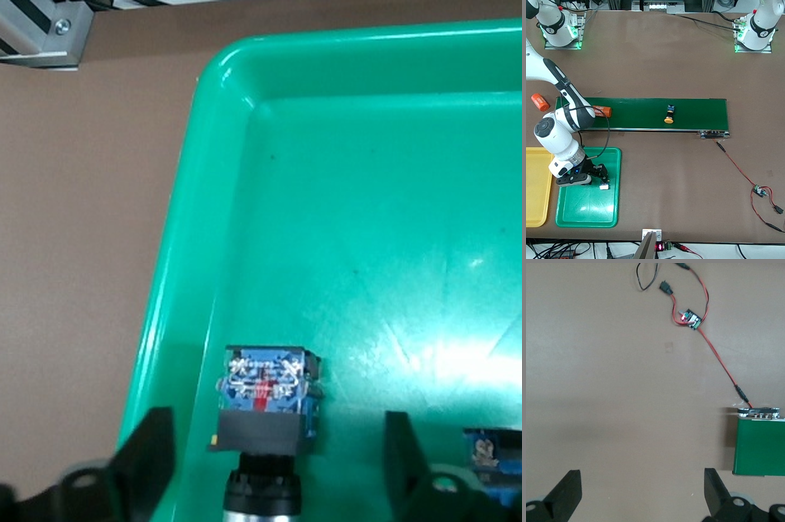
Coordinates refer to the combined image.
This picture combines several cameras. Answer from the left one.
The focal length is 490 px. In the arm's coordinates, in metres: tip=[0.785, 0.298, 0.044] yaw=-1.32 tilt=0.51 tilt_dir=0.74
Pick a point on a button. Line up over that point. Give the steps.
Button: pixel (268, 398)
Spot straight below the gripper: (295, 432)
Error right in the image ≈ -0.010 m
Error up in the image ≈ 0.012 m
Image right, in the arm's axes = (cos(yaw), sin(yaw)) = (cos(-1.32), sin(-1.32)) = (0.248, -0.969)
Image up, in the arm's axes = (-sin(yaw), cos(yaw)) = (0.969, 0.248)
Move = error right · image right + error up · image up = -0.010 · (0.248, -0.969) + 0.012 · (0.969, 0.248) = (0.009, 0.013) m
Goal = tip + move = (0.785, 0.298) + (0.009, 0.013) = (0.794, 0.311) m
Length of the move = √(0.009² + 0.013²) = 0.016 m
Lined up to begin with (within 0.02 m)? 0.016 < 0.02, so yes
